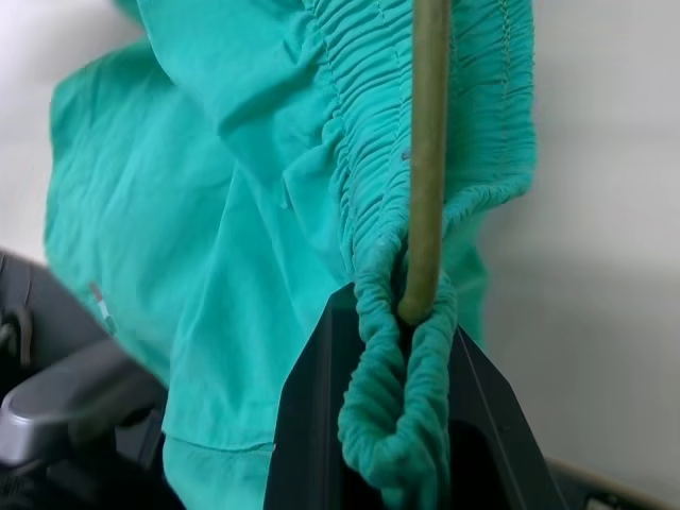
> Which object has the greater depth, the point at x=339, y=135 or the point at x=591, y=217?
A) the point at x=339, y=135 B) the point at x=591, y=217
B) the point at x=591, y=217
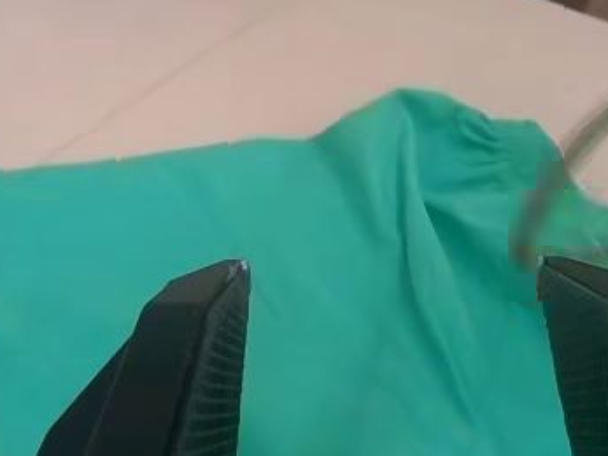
> Which object has the greater depth, the point at x=318, y=220 or the point at x=445, y=332?
A) the point at x=445, y=332 B) the point at x=318, y=220
B) the point at x=318, y=220
